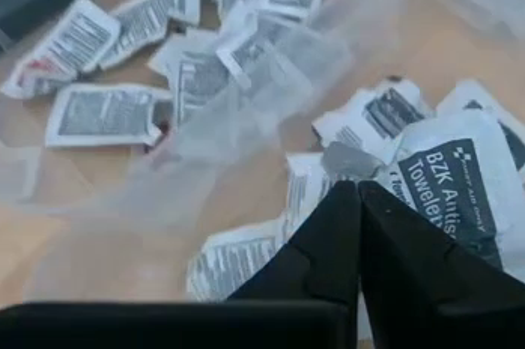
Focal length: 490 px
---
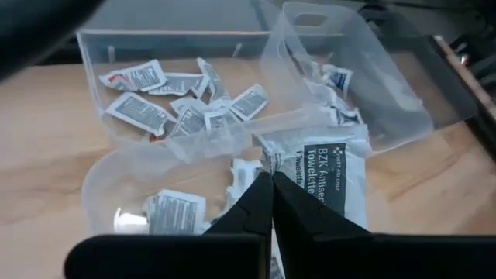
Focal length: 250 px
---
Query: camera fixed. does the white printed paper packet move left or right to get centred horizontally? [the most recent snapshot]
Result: Right
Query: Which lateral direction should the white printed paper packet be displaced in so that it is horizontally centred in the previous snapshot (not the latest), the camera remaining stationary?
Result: Right
